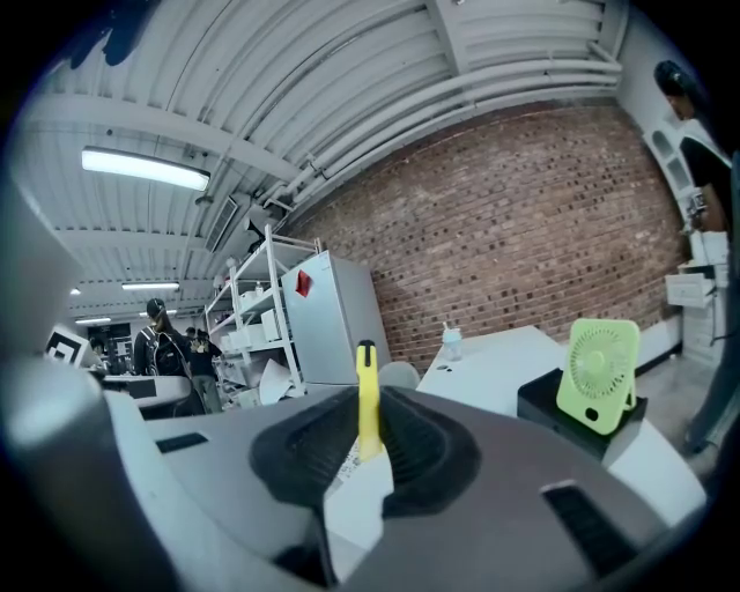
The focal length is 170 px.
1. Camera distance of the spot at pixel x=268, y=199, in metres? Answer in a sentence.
In camera coordinates, the spot at pixel x=268, y=199 has a depth of 1.637 m.
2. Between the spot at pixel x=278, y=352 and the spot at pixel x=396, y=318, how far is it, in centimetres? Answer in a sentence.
The distance of the spot at pixel x=396, y=318 from the spot at pixel x=278, y=352 is about 170.7 cm.
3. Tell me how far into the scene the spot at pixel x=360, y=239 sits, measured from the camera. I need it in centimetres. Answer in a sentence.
Measured from the camera, the spot at pixel x=360, y=239 is 163.2 cm away.
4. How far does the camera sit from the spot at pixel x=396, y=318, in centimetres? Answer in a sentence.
Along the camera's viewing axis, the spot at pixel x=396, y=318 is 149.5 cm out.
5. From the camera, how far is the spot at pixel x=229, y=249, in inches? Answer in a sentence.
Relative to the camera, the spot at pixel x=229, y=249 sits at a depth of 88.9 in.
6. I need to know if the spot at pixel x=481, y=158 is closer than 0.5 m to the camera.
No.
